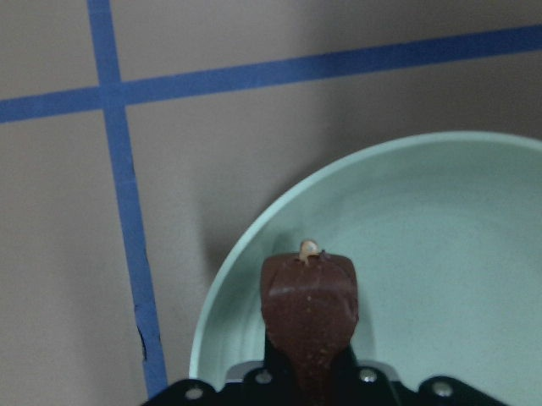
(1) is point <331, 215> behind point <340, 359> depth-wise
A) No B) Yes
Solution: B
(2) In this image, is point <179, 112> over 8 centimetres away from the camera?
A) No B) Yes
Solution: B
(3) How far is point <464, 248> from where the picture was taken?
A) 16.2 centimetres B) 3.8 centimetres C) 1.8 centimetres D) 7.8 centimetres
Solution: A
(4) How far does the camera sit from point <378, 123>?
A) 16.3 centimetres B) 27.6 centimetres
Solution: A
